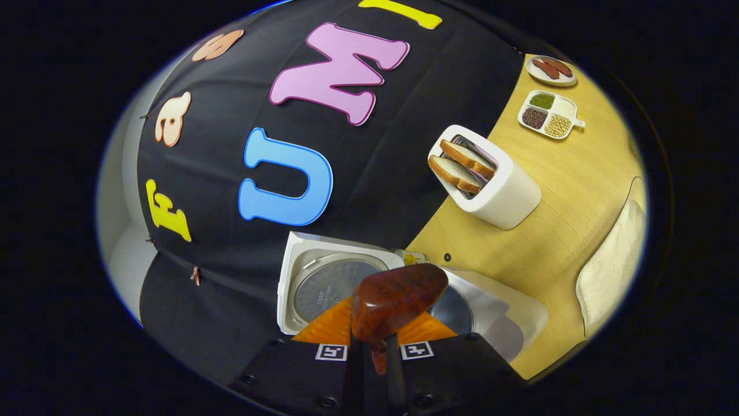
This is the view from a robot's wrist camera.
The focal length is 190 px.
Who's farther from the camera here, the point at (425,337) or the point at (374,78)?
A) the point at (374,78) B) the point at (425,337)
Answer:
A
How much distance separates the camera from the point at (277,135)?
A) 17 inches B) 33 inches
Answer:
A
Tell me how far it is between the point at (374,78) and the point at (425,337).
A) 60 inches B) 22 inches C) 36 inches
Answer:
B
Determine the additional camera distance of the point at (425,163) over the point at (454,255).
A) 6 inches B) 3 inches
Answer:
B
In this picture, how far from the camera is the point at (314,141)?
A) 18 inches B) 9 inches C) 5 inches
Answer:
A
